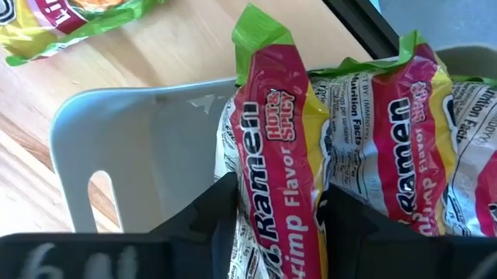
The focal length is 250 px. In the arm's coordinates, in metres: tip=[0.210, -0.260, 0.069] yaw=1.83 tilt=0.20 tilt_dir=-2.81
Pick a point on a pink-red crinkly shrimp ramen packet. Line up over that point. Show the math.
Pink-red crinkly shrimp ramen packet: pixel (276, 155)
Where the gripper would land: (273, 185)
Offset right in the image ≈ -0.001 m
Offset up in the image ≈ 0.020 m
Image right, in the arm's axes = (cos(yaw), sin(yaw)) = (cos(1.83), sin(1.83)) = (-0.256, 0.967)
Image up, in the arm's axes = (-sin(yaw), cos(yaw)) = (-0.967, -0.256)
Move = offset right * image right + offset up * image up = -0.001 * (-0.256, 0.967) + 0.020 * (-0.967, -0.256) = (-0.019, -0.006) m
Goal = tip + move = (0.210, -0.260) + (-0.019, -0.006) = (0.191, -0.266) m
Length of the move = sqrt((-0.019)^2 + (-0.006)^2) = 0.01992 m
Lined up to begin with (within 0.02 m)? 0.01992 < 0.02, so yes
